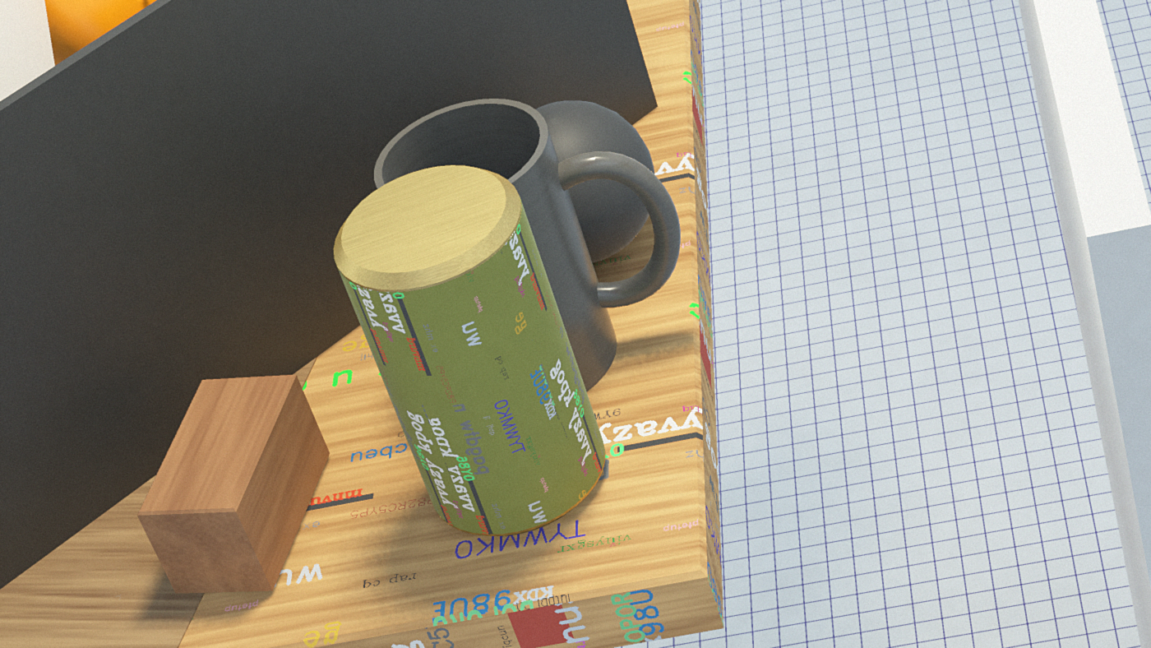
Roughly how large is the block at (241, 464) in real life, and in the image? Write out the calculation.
Physical span ≈ 8.6 cm
Opposite edges: (188, 592), (278, 375)
Span in pixels = sqrt((278 - 188)^2 + (592 - 375)^2) = 235 px
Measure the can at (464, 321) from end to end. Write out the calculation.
Physical span ≈ 13.3 cm
Opposite edges: (406, 175), (545, 524)
Span in pixels = sqrt((545 - 406)^2 + (524 - 175)^2) = 376 px
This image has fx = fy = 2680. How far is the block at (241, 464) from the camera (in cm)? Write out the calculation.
Depth = focal length * physical span / span in pixels = 2680 * 8.6 / 235 = 98.1 cm
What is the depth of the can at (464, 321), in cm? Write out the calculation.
Depth = focal length * physical span / span in pixels = 2680 * 13.3 / 376 = 94.8 cm
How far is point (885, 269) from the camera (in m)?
2.06
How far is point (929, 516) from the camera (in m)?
1.83
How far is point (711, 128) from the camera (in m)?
2.27
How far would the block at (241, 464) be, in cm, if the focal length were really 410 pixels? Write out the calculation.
Depth = focal length * physical span / span in pixels = 410 * 8.6 / 235 = 15.0 cm
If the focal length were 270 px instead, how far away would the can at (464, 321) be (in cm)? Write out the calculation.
Depth = focal length * physical span / span in pixels = 270 * 13.3 / 376 = 9.6 cm
